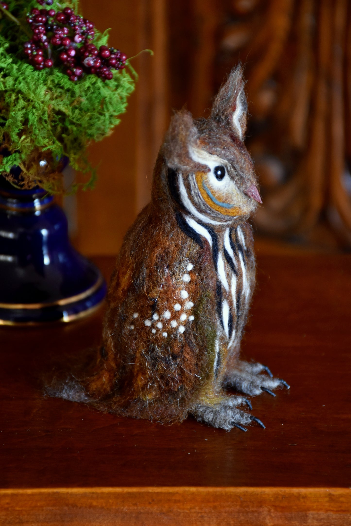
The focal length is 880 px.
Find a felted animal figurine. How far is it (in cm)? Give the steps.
Location: (187, 281)
Endpoints: (163, 420), (234, 70)
Size in the image = √((234 - 163)² + (420 - 70)²) = 357 px
Physical size ≈ 16.5 cm
Depth = focal length · physical size / size in the image = 880 · 16.5 / 357 = 40.7 cm
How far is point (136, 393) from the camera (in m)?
0.421
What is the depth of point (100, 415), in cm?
42.8
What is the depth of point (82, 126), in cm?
46.6
